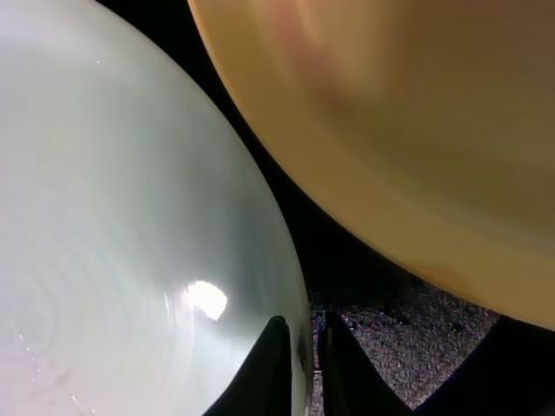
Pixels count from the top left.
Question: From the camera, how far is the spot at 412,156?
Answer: 0.086 metres.

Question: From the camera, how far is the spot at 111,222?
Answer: 0.106 metres.

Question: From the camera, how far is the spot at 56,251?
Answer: 0.111 metres.

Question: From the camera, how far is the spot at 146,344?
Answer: 0.113 metres.

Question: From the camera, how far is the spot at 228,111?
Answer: 0.098 metres.

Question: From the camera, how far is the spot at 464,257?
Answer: 0.074 metres.

